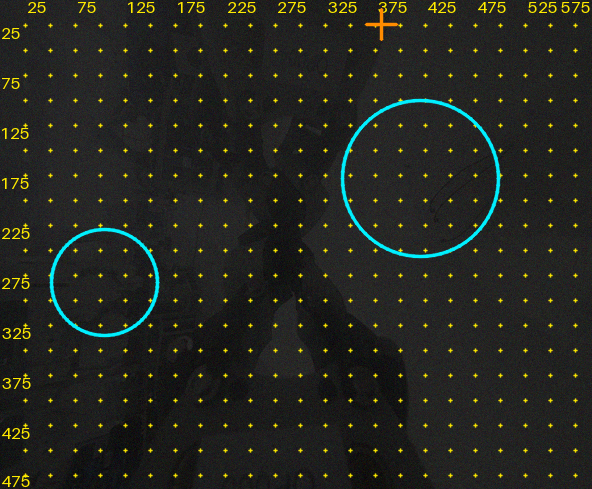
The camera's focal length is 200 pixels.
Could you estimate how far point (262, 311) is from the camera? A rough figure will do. About 9 cm
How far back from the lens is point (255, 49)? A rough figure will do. About 7 cm
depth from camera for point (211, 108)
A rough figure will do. About 9 cm
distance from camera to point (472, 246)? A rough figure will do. About 22 cm
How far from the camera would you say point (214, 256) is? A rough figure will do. About 336 cm
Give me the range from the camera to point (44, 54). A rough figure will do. About 388 cm
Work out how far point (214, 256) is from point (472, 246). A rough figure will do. About 342 cm
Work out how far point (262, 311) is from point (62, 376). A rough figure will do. About 517 cm
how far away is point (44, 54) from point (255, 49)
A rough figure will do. About 684 cm
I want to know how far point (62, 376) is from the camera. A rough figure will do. About 327 cm
